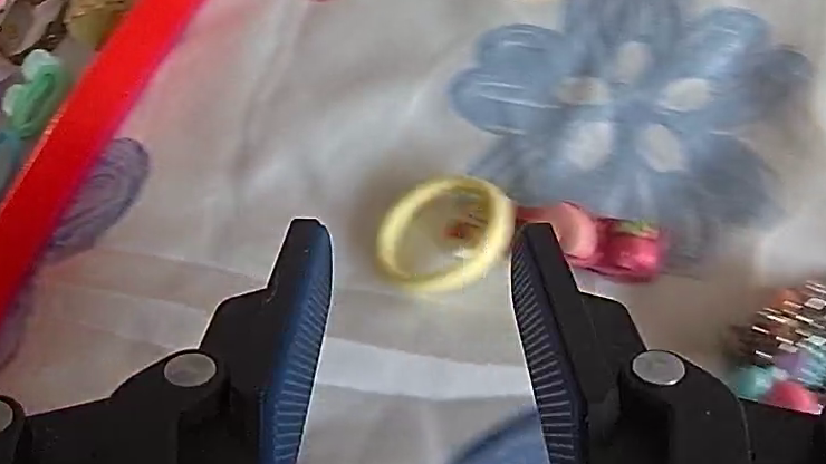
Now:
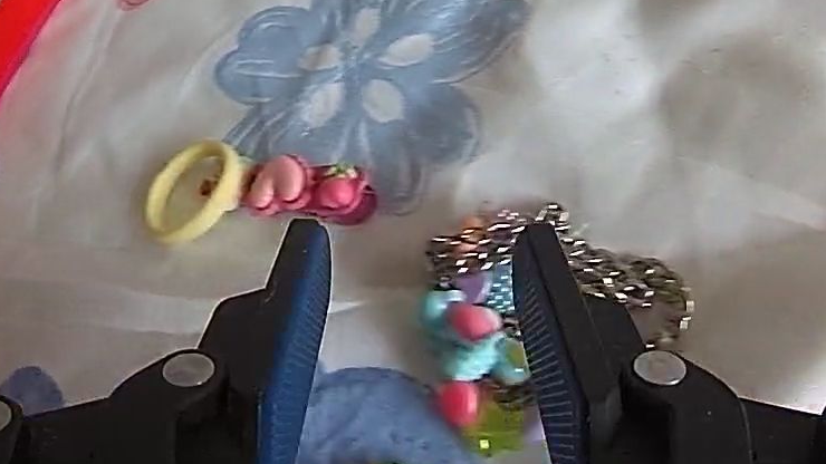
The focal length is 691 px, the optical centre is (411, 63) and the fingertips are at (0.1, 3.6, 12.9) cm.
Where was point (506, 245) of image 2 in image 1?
[820, 322]
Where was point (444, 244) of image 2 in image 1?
[765, 318]
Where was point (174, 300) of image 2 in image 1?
[426, 360]
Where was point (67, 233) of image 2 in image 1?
[257, 259]
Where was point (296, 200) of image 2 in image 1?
[585, 256]
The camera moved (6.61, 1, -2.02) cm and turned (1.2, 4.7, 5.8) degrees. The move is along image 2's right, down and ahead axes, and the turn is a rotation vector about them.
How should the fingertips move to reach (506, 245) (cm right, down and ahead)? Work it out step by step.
Same point in image 1: (820, 322)
Lens distortion: too large to triangulate
Depth by eye ≈ 15.6 cm
Right of the camera ≈ 2.2 cm
Down from the camera ≈ 4.3 cm
Offset = (right, down, depth) − fingertips = (2.2, 4.3, 15.6) − (0.1, 3.6, 12.9) = (2.1, 0.7, 2.7) cm
Between the fingers? no
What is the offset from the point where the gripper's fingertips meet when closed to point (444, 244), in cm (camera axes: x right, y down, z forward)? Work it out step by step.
Same point in image 1: (765, 318)
Lens distortion: too large to triangulate
Depth by eye ≈ 16.1 cm
Right of the camera = (x − centre x) × depth ÷ focal length = (444 − 411) × 16.1 ÷ 691 = 0.8 cm
Down from the camera = (y − centre y) × depth ÷ focal length = (244 − 63) × 16.1 ÷ 691 = 4.2 cm
Offset = (right, down, depth) − fingertips = (0.8, 4.2, 16.1) − (0.1, 3.6, 12.9) = (0.7, 0.6, 3.2) cm
Between the fingers? no
